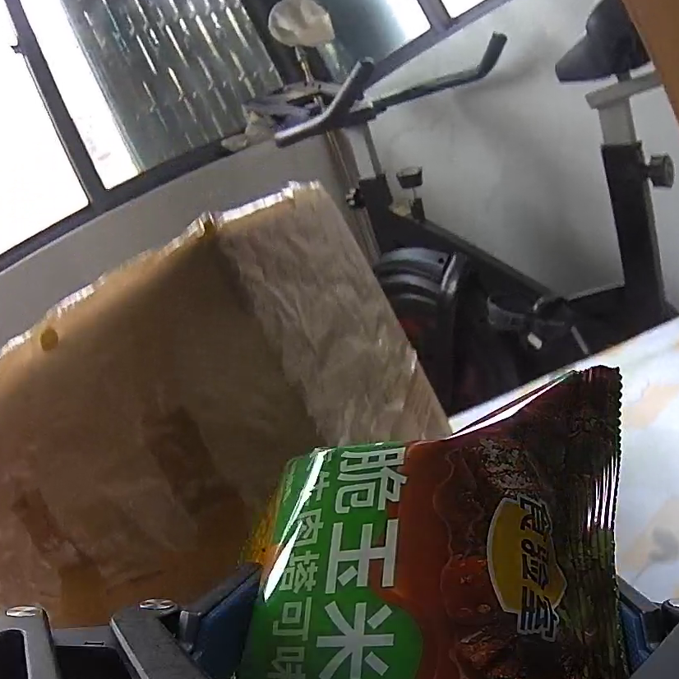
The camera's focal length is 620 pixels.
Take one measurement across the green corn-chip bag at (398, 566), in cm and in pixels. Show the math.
Physical size ≈ 6.7 cm
Endpoints: (260, 572), (615, 557)
Size in pixels = sqrt((615 - 260)^2 + (572 - 557)^2) = 355 px
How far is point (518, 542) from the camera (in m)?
0.108
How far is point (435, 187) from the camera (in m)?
1.557
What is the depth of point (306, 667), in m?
0.099
